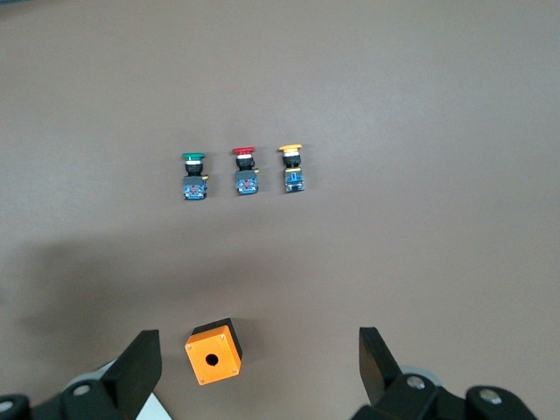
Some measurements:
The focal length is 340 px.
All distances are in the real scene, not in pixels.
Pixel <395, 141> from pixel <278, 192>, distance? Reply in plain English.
roughly 218 millimeters
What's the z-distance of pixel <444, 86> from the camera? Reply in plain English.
It's 567 millimeters away.
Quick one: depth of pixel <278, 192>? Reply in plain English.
About 594 millimeters from the camera.
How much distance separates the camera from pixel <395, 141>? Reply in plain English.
Maybe 580 millimeters.
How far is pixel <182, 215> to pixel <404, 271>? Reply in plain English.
Straight line: 411 millimeters.
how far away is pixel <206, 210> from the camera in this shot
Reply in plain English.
Looks like 599 millimeters.
